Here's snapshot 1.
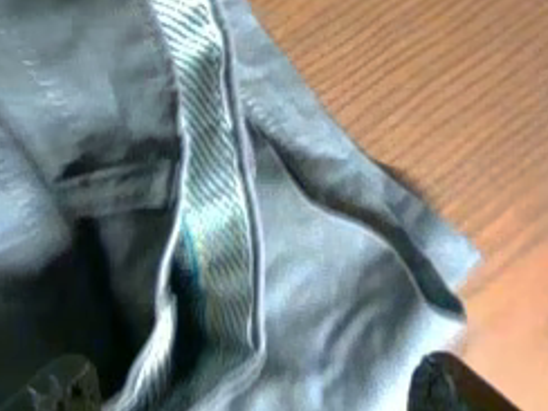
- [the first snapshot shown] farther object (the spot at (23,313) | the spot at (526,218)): the spot at (526,218)
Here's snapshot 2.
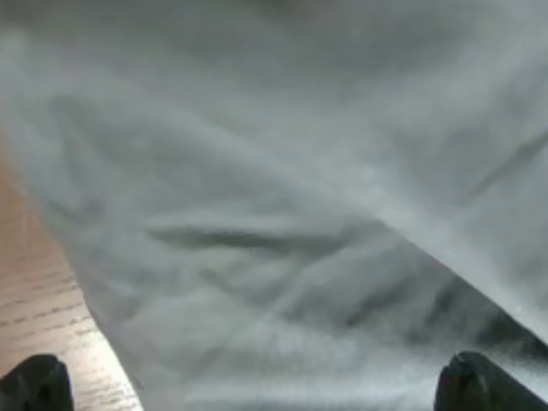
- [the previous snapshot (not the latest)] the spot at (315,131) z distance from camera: 24.3 cm
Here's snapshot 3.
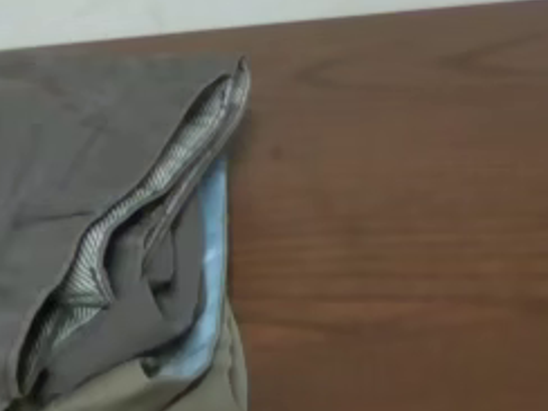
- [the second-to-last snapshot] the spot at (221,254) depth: 18.7 cm
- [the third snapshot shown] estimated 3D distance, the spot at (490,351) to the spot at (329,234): 10.4 cm
